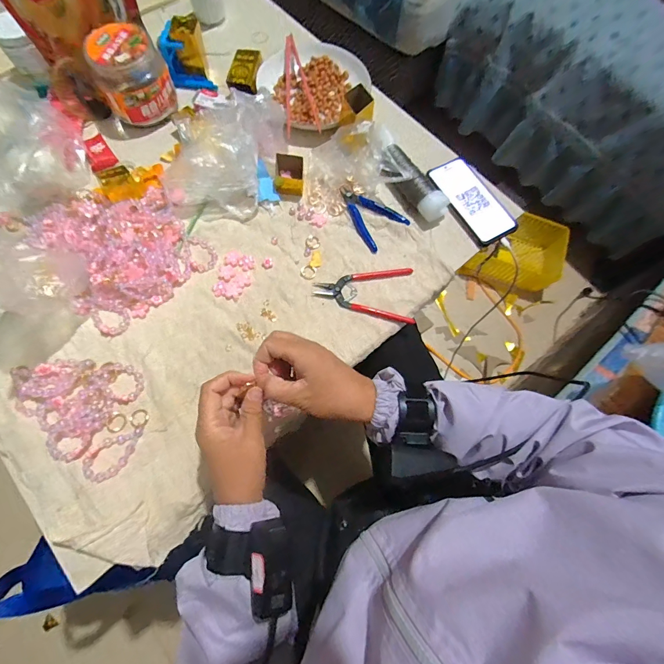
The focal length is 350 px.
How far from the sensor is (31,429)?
42.0 cm

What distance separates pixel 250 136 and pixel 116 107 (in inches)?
9.17

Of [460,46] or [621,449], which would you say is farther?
[460,46]

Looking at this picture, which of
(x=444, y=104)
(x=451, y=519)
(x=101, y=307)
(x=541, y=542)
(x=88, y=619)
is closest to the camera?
(x=541, y=542)

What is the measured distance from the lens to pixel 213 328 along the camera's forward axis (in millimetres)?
483

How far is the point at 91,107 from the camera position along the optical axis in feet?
1.90

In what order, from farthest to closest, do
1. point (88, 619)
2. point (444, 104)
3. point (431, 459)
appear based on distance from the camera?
1. point (444, 104)
2. point (88, 619)
3. point (431, 459)

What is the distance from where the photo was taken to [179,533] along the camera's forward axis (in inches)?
16.23

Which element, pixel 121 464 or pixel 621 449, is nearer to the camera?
pixel 621 449

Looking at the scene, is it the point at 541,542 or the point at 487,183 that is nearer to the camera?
the point at 541,542

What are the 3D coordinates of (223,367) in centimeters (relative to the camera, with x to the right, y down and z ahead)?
(-14.7, 4.7, 46.6)

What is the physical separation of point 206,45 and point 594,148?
3.074 ft

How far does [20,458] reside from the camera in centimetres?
41.4

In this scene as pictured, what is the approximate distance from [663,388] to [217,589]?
2.322 feet

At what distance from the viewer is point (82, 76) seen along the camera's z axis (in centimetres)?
55.8

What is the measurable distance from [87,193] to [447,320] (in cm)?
90.1

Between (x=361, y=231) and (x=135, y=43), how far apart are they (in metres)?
0.43

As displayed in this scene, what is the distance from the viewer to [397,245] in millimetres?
535

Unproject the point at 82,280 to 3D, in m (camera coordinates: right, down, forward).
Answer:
(-0.337, -0.069, 0.468)

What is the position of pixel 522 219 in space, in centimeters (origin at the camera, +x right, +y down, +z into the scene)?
(61.7, -36.5, 112.3)

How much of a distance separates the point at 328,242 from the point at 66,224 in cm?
38.5

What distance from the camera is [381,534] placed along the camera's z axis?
0.32m

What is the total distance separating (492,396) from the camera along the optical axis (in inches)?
13.83
